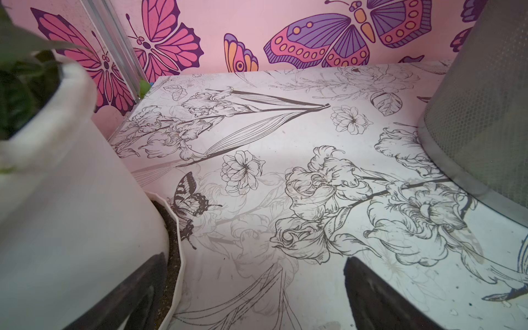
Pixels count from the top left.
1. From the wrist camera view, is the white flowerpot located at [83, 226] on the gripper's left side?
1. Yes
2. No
1.
